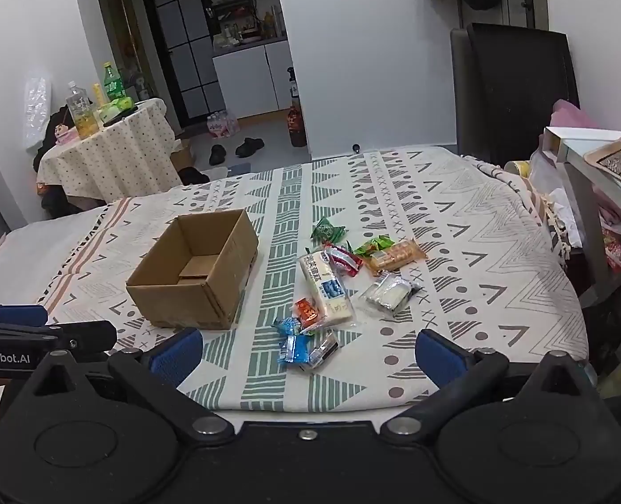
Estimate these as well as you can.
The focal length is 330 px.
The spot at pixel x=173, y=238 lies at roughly 59 cm from the camera.
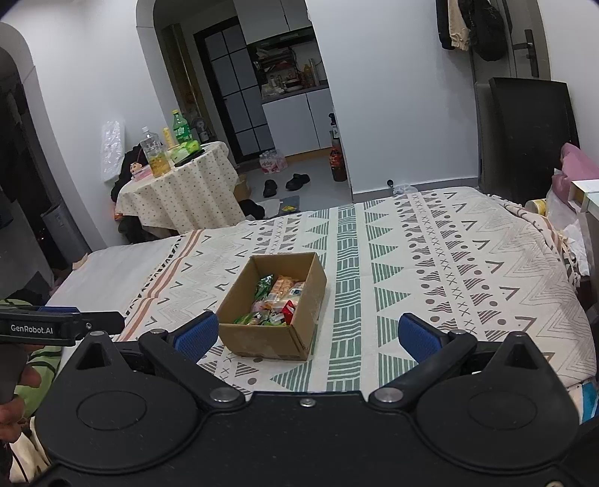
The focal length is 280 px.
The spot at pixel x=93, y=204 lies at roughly 147 cm from the camera.
